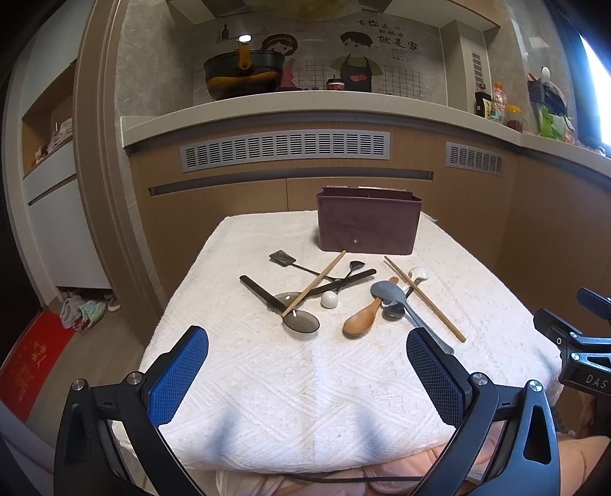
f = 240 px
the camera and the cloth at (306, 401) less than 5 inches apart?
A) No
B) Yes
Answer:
A
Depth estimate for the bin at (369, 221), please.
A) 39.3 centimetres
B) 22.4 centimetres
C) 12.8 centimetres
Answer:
A
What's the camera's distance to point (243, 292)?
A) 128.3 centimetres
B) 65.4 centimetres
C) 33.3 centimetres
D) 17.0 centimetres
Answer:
C
